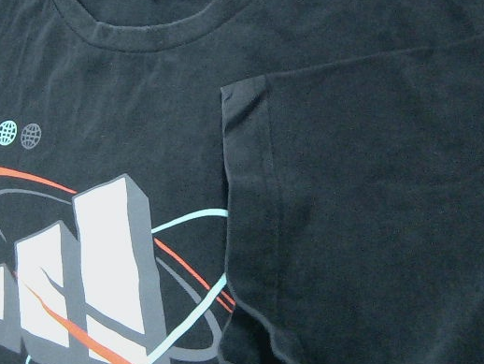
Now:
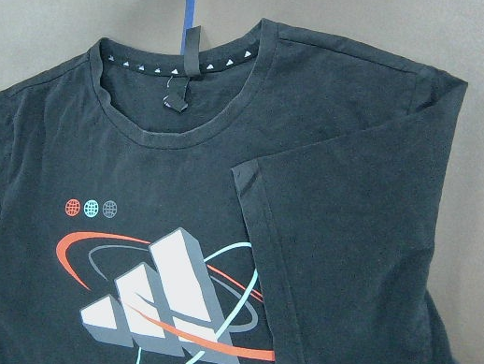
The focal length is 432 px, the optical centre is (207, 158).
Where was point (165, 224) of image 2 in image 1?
[104, 166]
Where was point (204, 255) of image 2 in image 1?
[153, 223]
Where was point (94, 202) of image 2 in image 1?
[13, 124]
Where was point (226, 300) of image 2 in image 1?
[175, 303]
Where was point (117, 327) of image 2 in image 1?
[3, 317]
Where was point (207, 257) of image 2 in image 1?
[158, 227]
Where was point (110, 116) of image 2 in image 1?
[57, 1]
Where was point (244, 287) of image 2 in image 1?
[208, 286]
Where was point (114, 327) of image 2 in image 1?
[0, 315]
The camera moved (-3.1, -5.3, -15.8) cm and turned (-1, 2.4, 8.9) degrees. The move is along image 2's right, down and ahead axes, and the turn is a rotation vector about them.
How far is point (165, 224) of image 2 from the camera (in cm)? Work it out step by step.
Match in image 1: (104, 166)
Lens distortion: small
Corrected for the turn = (104, 166) rotated by (1, -2.4, -8.9) degrees = (87, 176)
Parallax in x = 87 - 165 = -78 px
Pixels from centre = 87 - 207 = -120 px
Depth = (focal length * move right - pixels from centre * move ahead) / parallax = (432 * (-3.1) - (-120) * (-15.8)) / (-78) = (-1339.2 - 1896) / (-78) = -3235.2 / (-78) = 41.5 cm
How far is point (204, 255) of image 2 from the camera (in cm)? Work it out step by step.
Match in image 1: (153, 223)
Lens distortion: small
Corrected for the turn = (153, 223) rotated by (1, -2.4, -8.9) degrees = (145, 225)
Parallax in x = 145 - 204 = -59 px
Pixels from centre = 145 - 207 = -62 px
Depth = (focal length * move right - pixels from centre * move ahead) / parallax = (432 * (-3.1) - (-62) * (-15.8)) / (-59) = (-1339.2 - 979.6) / (-59) = -2318.8 / (-59) = 39.3 cm
